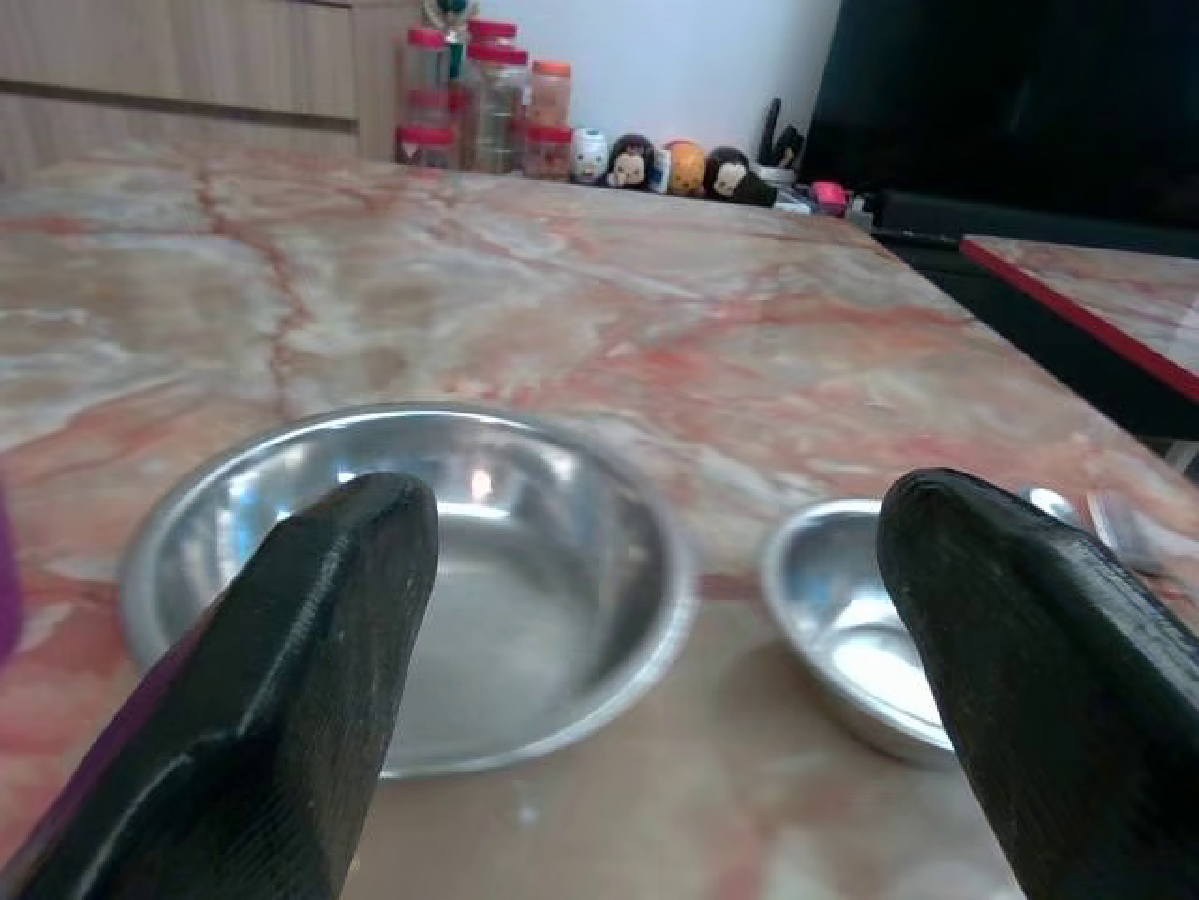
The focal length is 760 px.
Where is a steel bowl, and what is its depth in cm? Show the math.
Pixel: (830, 604)
Endpoints: (810, 506), (881, 748)
Size in the image = √((881 - 810)² + (748 - 506)²) = 252 px
True size ≈ 9.0 cm
Distance = focal length × true size / size in the image = 760 × 9.0 / 252 = 27.1 cm
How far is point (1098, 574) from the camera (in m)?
0.068
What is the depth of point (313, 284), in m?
0.538
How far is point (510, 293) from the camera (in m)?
0.570
